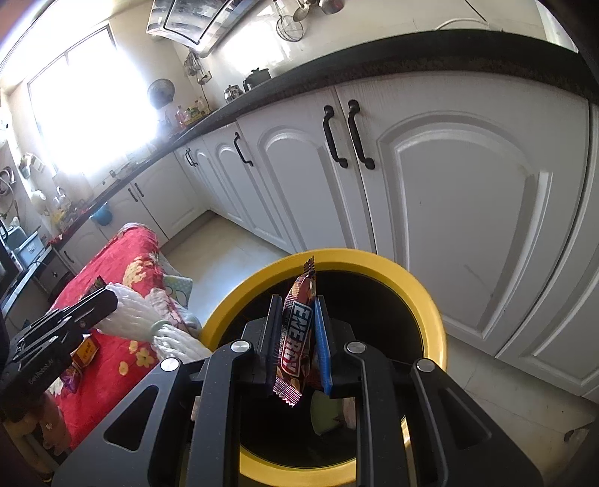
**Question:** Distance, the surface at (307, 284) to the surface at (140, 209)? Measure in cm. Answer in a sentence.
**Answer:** As the crow flies, the surface at (307, 284) to the surface at (140, 209) is 182.1 cm.

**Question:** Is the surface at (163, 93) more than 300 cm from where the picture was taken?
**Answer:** No.

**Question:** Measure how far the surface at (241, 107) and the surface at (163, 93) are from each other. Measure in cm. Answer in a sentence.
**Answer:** The vector from the surface at (241, 107) to the surface at (163, 93) has a length of 194.8 cm.

